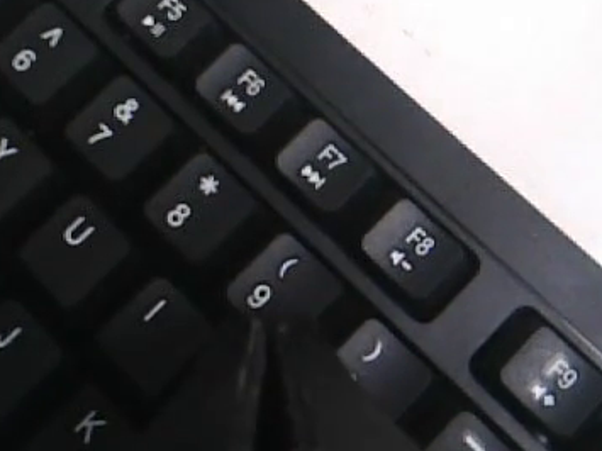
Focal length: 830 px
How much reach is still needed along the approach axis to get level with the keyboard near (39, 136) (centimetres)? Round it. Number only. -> 3
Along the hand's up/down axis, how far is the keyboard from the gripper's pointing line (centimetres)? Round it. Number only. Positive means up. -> 3
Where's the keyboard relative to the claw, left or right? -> left
